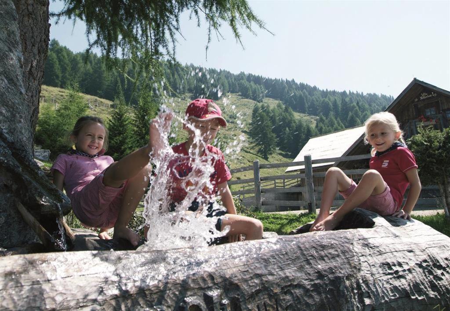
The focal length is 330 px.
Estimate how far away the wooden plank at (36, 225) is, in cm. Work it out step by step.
Edges: (18, 201), (51, 248)
Real span ~ 22.3 cm
Apparent span = sqrt((51 - 18)**2 + (248 - 201)**2) = 57 px
Depth = focal length * real span / apparent span = 330 * 22.3 / 57 = 129.1 cm
